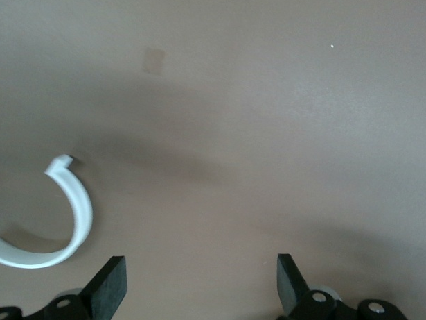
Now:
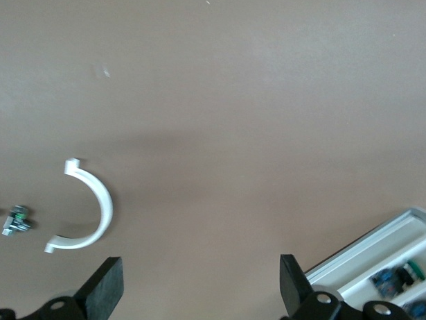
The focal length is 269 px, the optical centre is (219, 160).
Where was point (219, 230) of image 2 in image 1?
[206, 309]
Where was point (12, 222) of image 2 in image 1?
out of view
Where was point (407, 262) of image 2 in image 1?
out of view
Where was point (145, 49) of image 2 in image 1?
[224, 63]
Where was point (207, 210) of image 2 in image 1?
[203, 282]
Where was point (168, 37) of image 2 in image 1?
[260, 63]
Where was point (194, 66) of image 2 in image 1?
[275, 113]
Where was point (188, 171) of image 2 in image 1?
[203, 229]
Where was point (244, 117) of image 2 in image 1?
[301, 198]
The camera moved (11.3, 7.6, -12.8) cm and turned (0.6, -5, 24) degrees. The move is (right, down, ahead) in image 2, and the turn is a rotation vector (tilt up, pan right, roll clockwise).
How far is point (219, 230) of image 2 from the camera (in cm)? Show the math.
In image 1: (206, 309)
Lens distortion: small
Without the rotation = (206, 309) rotated by (-0.6, 5, -24) degrees = (292, 301)
Disparity in x = 292 - 219 = 73 px
Pixels from centre = 292 - 219 = 73 px
Depth = (focal length * move right - pixels from centre * move ahead) / disparity = (269 * 11.3 - 73 * (-12.8)) / 73 = (3039.7 - (-934.4)) / 73 = 3974.1 / 73 = 54.4 cm
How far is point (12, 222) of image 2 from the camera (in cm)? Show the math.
In image 1: out of view, so can't triangulate
Depth by eye: about 50.5 cm
